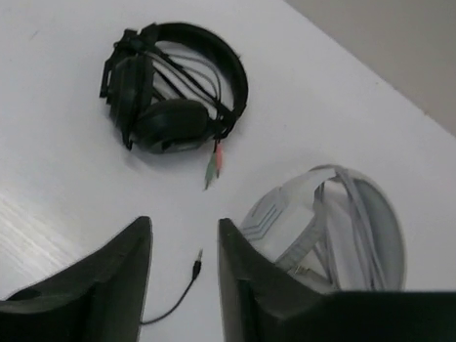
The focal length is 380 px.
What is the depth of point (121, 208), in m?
0.423
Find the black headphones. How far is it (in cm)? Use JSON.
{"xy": [168, 125], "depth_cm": 39.8}
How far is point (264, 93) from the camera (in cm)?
52.8
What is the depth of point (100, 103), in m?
0.456
